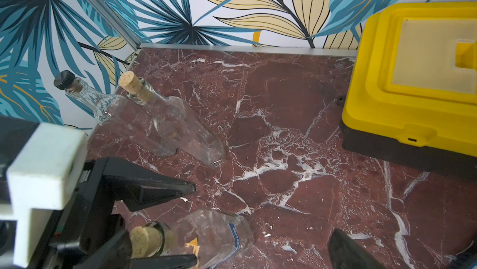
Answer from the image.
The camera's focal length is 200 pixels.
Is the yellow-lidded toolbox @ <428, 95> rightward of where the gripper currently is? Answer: Yes
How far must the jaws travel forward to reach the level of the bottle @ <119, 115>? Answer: ~269 millimeters
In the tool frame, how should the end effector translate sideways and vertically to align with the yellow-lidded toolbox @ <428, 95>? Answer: Right 212 millimeters; up 21 millimeters
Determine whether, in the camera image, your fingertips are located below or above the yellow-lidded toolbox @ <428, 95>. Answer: Below
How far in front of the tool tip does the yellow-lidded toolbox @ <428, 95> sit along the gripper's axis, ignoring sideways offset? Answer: ~142 millimeters
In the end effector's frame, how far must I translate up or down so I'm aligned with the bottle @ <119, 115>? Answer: Down 57 millimeters
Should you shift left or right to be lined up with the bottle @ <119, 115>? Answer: Left
